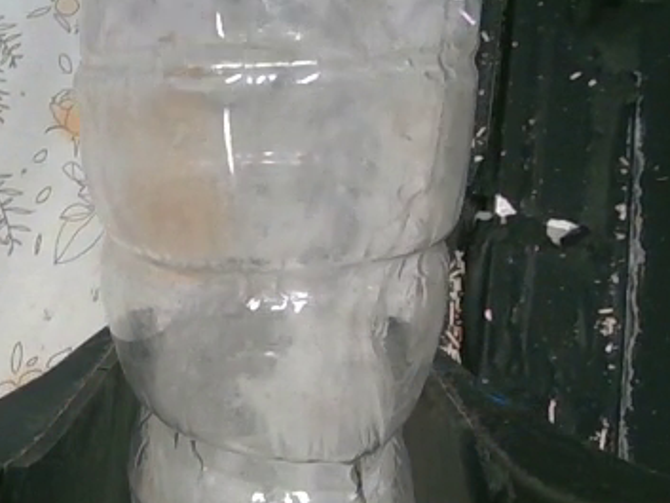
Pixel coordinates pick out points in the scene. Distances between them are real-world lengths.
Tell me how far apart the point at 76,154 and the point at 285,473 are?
211 mm

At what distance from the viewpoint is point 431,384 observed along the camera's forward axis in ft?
0.365

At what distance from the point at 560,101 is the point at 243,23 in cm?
28.1

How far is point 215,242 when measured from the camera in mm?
94

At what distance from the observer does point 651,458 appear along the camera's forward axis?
0.310 meters

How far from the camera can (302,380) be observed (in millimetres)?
97

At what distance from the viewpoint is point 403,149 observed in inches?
3.77

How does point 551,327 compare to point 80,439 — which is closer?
point 80,439

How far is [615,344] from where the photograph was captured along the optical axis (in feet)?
1.054

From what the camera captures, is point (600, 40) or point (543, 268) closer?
point (543, 268)

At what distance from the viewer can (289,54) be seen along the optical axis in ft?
0.295

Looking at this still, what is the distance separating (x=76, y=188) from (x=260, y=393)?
0.203m

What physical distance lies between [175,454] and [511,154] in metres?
0.258

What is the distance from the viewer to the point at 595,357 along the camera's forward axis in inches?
12.51

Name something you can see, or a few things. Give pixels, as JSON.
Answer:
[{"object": "clear bottle", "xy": [274, 128]}]

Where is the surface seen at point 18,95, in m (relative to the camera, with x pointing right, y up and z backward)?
(-0.122, 0.060, -0.277)

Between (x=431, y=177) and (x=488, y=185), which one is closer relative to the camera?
(x=431, y=177)

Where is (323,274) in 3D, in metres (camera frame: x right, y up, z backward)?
(-0.002, -0.003, -0.095)
